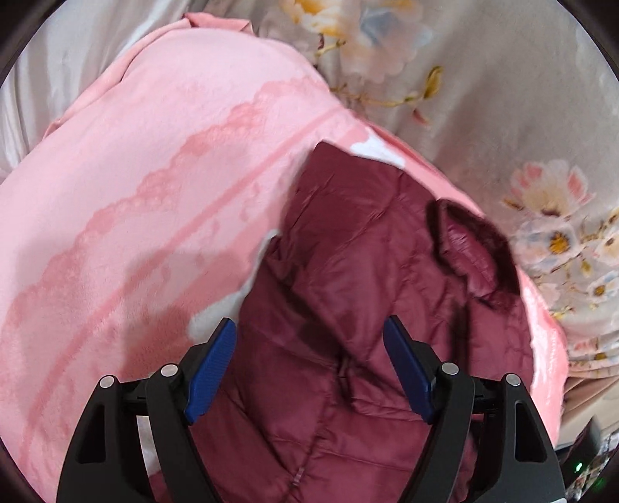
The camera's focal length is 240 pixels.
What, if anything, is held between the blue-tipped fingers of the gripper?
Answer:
The gripper does not appear to be holding anything, as its fingers are open.
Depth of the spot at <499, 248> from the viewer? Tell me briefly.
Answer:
Roughly 32.2cm from the viewpoint.
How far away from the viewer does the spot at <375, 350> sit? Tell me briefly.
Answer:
Around 18.6cm.
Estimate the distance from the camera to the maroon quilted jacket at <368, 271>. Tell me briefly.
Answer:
22.4cm or so.
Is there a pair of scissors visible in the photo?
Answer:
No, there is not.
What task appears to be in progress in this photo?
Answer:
Handling or folding a garment
